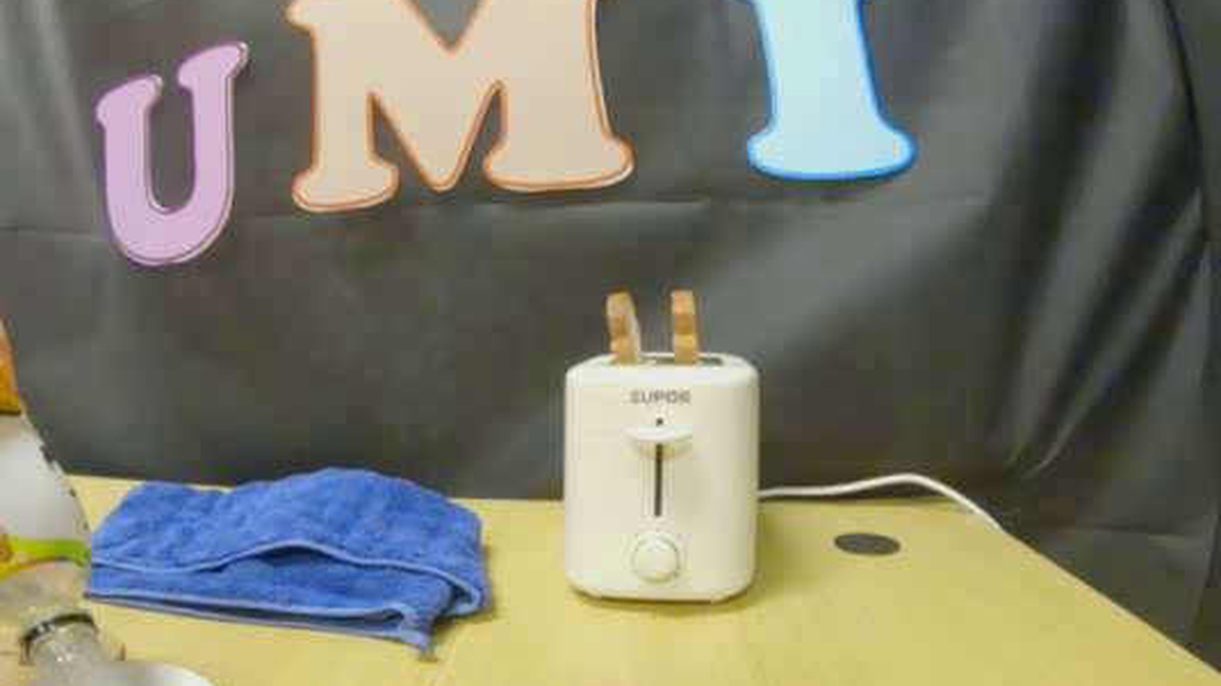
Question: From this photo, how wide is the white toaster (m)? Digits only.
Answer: 0.128

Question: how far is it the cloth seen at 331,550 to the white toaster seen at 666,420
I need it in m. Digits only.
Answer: 0.242

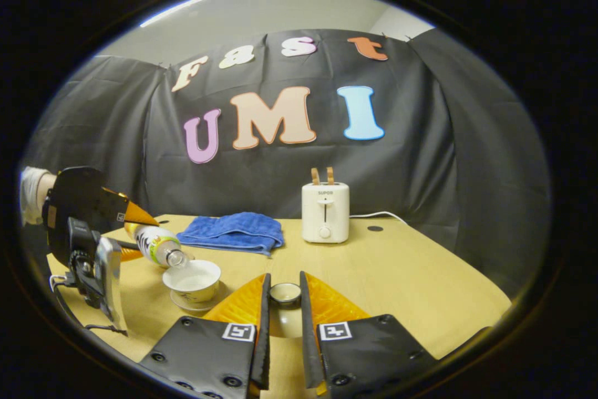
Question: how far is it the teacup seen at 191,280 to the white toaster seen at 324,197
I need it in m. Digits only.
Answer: 0.365

